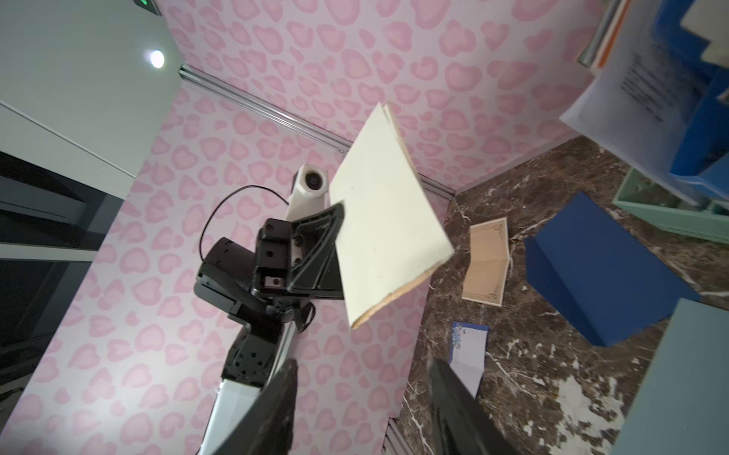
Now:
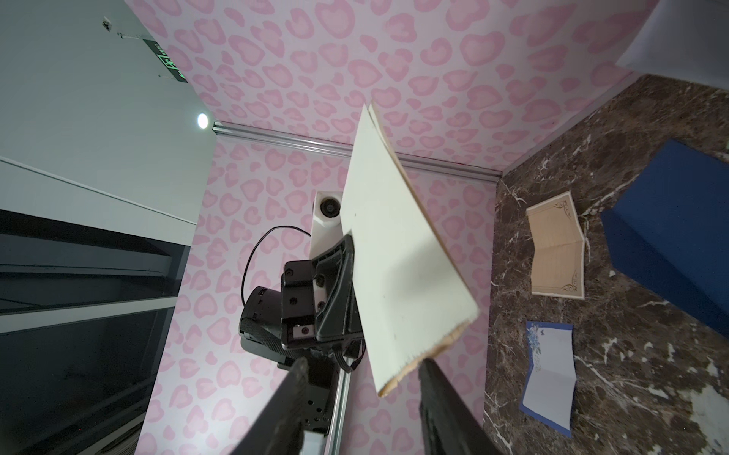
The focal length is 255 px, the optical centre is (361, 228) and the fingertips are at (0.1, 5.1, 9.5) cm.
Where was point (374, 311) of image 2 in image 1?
[360, 262]
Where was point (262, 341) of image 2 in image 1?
[223, 287]
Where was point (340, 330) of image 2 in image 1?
[311, 285]
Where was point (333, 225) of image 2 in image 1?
[313, 196]
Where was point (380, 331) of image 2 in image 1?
[365, 275]
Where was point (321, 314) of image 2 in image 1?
[297, 267]
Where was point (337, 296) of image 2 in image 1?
[318, 253]
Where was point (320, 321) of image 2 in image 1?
[295, 274]
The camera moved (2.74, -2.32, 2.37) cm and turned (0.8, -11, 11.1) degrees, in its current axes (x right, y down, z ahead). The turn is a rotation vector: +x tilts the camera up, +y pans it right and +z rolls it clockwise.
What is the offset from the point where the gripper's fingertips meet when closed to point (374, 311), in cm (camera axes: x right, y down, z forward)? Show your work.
Same point in image 1: (360, 262)
Lens distortion: small
Without the rotation = (360, 262) rotated by (-0.8, 11, -11.1) degrees = (416, 261)
Parallax in y = 261 - 311 = -50 px
Pixels from centre = 261 - 228 = 33 px
Depth = (focal length * move down - pixels from centre * move ahead) / parallax = (255 * (-2.32) - 33 * 2.37) / (-50) = (-591.6 - 78.21) / (-50) = -669.81 / (-50) = 13.4 cm
Right of the camera ~ 0.7 cm
Down from the camera ~ 4.1 cm
Offset = (right, down, depth) - fingertips = (0.7, 4.1, 13.4) - (0.1, 5.1, 9.5) = (0.6, -1.0, 3.9) cm
Would closing now pinch that exact spot? no
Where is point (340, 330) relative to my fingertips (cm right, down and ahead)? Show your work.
Same point in image 1: (311, 285)
Lens distortion: small
Without the rotation = (311, 285) rotated by (-0.8, 11, -11.1) degrees = (372, 292)
Parallax in y = 292 - 330 = -38 px
Pixels from centre = 292 - 228 = 64 px
Depth = (focal length * move down - pixels from centre * move ahead) / parallax = (255 * (-2.32) - 64 * 2.37) / (-38) = (-591.6 - 151.68) / (-38) = -743.28 / (-38) = 19.6 cm
Right of the camera ~ -1.6 cm
Down from the camera ~ 7.4 cm
Offset = (right, down, depth) - fingertips = (-1.6, 7.4, 19.6) - (0.1, 5.1, 9.5) = (-1.7, 2.3, 10.1) cm
Would closing now pinch that exact spot? no
